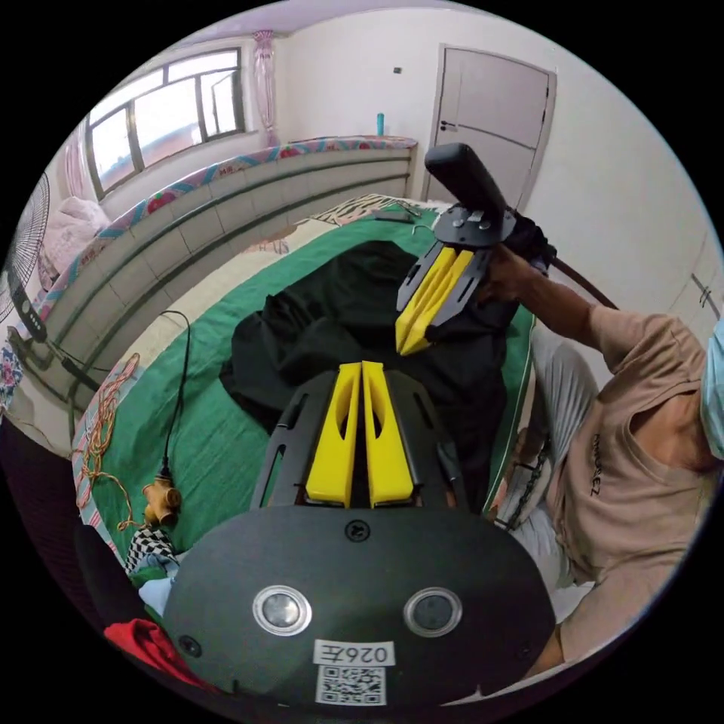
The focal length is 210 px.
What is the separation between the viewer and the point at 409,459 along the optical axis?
2.80 inches

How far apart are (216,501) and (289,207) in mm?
1561

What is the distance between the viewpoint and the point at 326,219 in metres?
0.771

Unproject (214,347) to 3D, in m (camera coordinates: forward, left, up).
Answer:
(0.407, 0.339, 0.046)

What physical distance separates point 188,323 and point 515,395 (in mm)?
780

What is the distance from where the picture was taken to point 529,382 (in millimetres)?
402

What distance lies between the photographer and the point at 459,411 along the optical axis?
330 mm

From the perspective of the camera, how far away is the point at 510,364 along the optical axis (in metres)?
0.410

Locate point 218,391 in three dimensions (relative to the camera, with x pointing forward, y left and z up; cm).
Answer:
(36.7, 29.6, -4.8)

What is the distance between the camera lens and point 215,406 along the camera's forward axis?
1.146ft

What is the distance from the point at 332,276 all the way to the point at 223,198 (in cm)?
95.4

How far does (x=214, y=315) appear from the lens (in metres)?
0.449

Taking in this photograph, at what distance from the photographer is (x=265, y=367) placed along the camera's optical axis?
353 millimetres

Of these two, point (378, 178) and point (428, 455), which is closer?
point (428, 455)

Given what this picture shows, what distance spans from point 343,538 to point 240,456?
13.57 inches

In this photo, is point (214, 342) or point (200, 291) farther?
point (200, 291)

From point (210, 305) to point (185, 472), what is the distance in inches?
17.27

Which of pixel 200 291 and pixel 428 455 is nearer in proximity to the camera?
pixel 428 455

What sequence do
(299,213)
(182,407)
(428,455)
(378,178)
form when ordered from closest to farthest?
1. (428,455)
2. (182,407)
3. (299,213)
4. (378,178)

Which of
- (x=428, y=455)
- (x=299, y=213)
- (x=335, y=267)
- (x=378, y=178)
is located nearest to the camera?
(x=428, y=455)

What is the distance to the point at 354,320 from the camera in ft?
1.375

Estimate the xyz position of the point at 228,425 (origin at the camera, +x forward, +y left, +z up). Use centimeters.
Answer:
(32.9, 24.6, -10.5)

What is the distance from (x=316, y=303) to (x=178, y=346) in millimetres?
366
